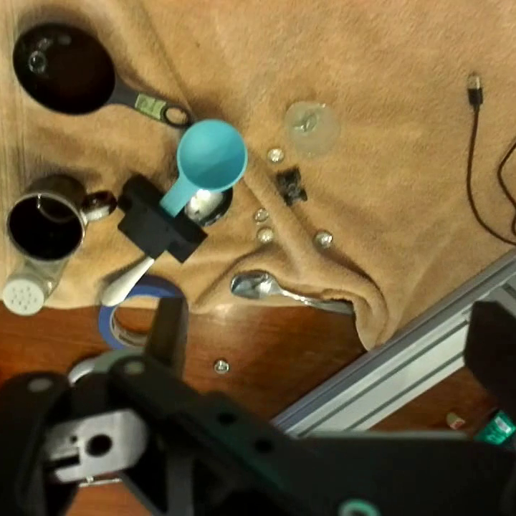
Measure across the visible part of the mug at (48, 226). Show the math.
Physical size: about 13.1 cm
Opposite edges: (2, 290), (80, 184)
Apparent size = sqrt((80 - 2)^2 + (290 - 184)^2) = 132 px
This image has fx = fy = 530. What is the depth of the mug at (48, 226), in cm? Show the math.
Distance from the camera = focal length * physical size / apparent size = 530 * 13.1 / 132 = 52.6 cm
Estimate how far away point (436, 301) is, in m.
0.68
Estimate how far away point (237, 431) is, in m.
0.09
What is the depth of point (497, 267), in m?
0.66
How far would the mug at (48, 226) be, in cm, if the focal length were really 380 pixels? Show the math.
Distance from the camera = focal length * physical size / apparent size = 380 * 13.1 / 132 = 37.7 cm
